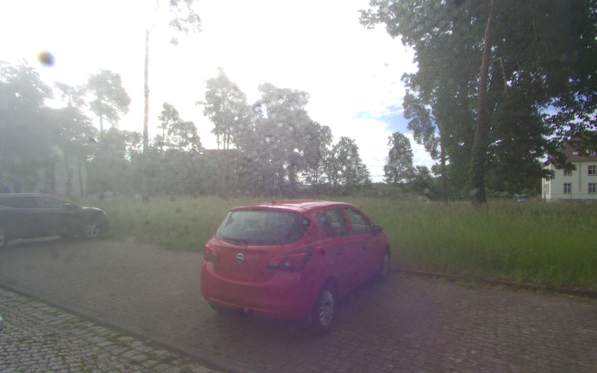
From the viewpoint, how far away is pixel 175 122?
74512 mm

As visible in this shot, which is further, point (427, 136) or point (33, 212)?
point (427, 136)

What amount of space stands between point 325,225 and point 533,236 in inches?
190

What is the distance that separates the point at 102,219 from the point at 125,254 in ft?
13.8

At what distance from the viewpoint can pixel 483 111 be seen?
70.5ft

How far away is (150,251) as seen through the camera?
9042mm

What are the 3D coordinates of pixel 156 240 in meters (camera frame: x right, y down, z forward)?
(-4.50, 1.65, 10.30)

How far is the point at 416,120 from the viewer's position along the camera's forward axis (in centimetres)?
4592

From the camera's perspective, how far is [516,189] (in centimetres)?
1783

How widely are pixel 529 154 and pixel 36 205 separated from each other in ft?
73.2

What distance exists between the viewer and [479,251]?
646 cm

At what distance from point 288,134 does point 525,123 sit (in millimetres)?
44821

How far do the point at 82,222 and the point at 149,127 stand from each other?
16404 mm

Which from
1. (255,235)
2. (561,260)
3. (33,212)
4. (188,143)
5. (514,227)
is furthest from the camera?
(188,143)

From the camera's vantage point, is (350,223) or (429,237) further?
(429,237)

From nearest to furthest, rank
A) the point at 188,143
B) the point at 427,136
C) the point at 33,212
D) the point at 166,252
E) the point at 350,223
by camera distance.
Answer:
the point at 350,223 < the point at 166,252 < the point at 33,212 < the point at 427,136 < the point at 188,143

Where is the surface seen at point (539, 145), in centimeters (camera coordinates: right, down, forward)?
(1594, -259, 2194)

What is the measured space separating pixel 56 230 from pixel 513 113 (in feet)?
68.3

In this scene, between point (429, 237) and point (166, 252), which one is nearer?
point (429, 237)

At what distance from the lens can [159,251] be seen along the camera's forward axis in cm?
905

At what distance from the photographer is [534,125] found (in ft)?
55.8

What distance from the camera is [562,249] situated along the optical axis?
603cm

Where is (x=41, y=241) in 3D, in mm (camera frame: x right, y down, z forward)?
(-8473, 1744, 10704)
